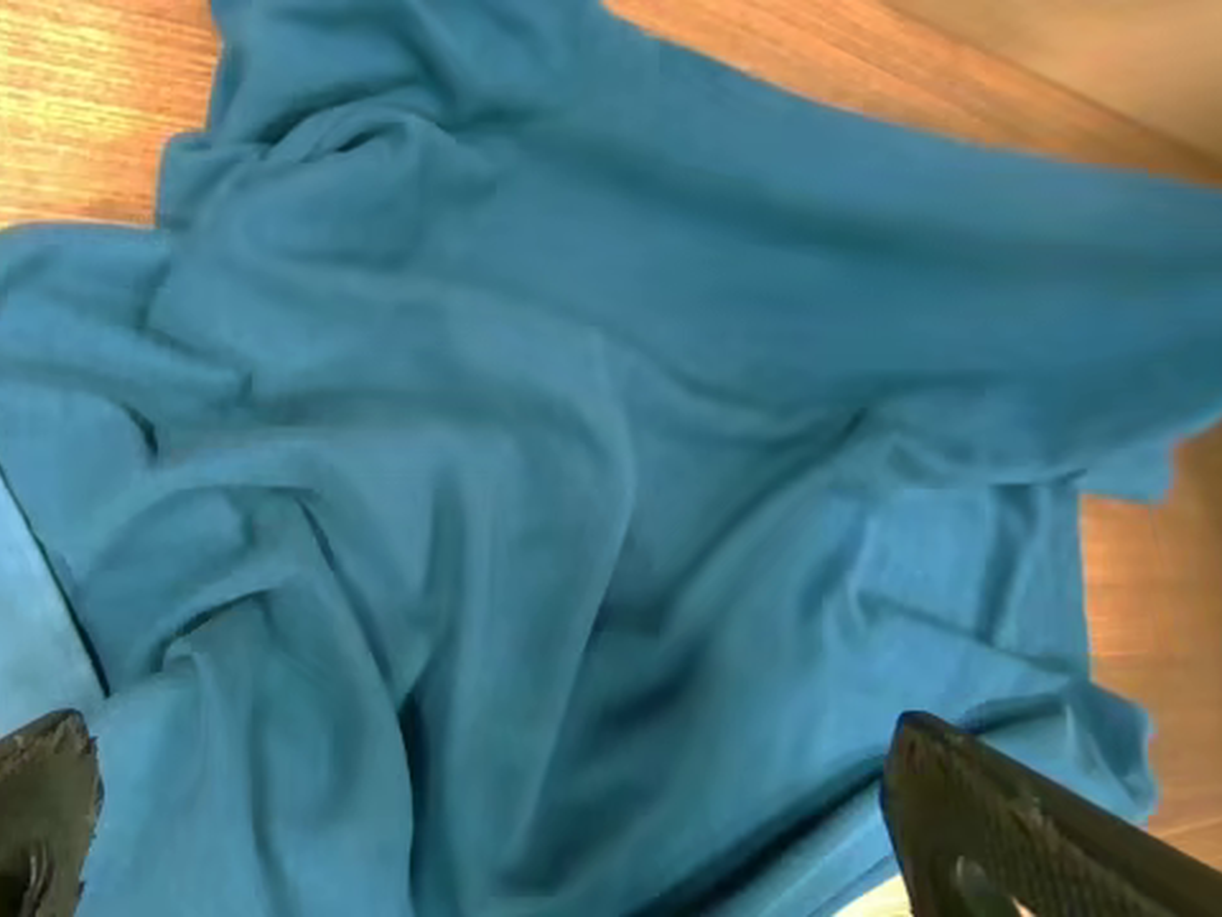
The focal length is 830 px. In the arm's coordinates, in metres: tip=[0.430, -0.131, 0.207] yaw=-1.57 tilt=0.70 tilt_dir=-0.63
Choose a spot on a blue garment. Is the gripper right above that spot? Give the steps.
Blue garment: pixel (500, 475)
Going straight down, the gripper lands at: (227, 611)
Error right in the image ~ 0.096 m
Error up in the image ~ 0.048 m
Image right, in the arm's axes = (cos(yaw), sin(yaw)) = (cos(-1.57), sin(-1.57)) = (0.001, -1.000)
Image up, in the arm's axes = (-sin(yaw), cos(yaw)) = (1.000, 0.001)
Move = error right * image right + error up * image up = 0.096 * (0.001, -1.000) + 0.048 * (1.000, 0.001) = (0.048, -0.096) m
Target = tip + move = (0.430, -0.131) + (0.048, -0.096) = (0.478, -0.227) m
Distance to move = sqrt(0.048**2 + (-0.096)**2) = 0.107 m
Lined up (within 0.02 m)? 0.107 >= 0.02, so no
